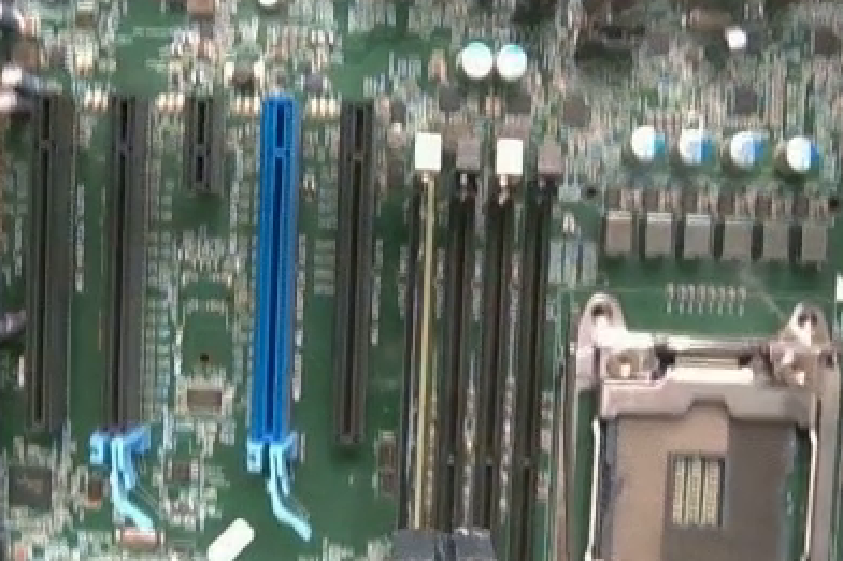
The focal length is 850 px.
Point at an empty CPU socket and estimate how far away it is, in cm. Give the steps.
Pixel: (699, 476)
Endpoints: (595, 474), (833, 481)
Apparent size = sqrt((833 - 595)^2 + (481 - 474)^2) = 238 px
Physical size ≈ 6.6 cm
Depth = focal length * physical size / apparent size = 850 * 6.6 / 238 = 23.6 cm
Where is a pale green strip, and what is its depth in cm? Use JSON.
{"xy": [424, 325], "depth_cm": 22.8}
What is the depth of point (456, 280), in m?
0.229
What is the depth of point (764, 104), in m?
0.229
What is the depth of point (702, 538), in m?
0.230
